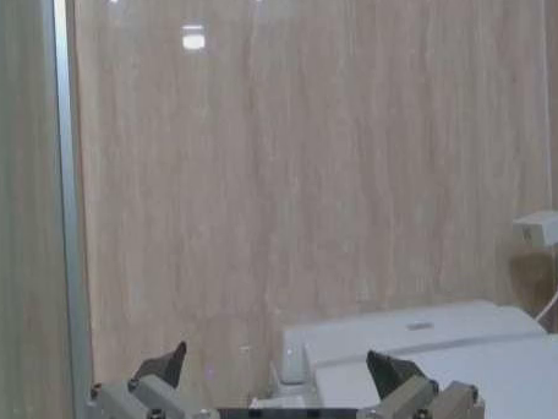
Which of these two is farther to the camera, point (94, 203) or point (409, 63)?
point (409, 63)

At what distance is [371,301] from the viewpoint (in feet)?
2.955

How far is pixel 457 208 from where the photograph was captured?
95.0 cm

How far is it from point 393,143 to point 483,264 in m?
0.305

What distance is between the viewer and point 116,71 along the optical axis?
2.731 feet

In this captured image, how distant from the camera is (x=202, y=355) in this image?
0.827m

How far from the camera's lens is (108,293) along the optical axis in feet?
2.676

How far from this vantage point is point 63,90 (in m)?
0.764

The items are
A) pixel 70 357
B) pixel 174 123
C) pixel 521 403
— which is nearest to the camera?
pixel 521 403

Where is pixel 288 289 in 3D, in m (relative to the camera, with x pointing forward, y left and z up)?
(0.871, -0.017, -0.133)

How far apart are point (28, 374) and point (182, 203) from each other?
37.7 cm

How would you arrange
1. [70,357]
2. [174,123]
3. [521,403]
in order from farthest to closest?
[174,123], [70,357], [521,403]

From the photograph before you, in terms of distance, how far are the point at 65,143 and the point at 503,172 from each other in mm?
972

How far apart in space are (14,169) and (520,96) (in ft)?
3.639

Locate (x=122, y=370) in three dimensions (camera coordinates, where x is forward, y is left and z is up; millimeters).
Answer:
(807, 330, -253)

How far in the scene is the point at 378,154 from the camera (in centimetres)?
92.2

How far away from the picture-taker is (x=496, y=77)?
3.192ft

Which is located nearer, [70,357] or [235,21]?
[70,357]

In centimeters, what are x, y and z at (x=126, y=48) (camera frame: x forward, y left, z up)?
(83.3, 32.2, 25.3)

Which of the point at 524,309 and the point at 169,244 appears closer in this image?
the point at 169,244

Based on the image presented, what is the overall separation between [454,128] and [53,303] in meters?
0.908

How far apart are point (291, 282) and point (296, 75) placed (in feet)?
1.121

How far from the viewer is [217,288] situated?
0.846m
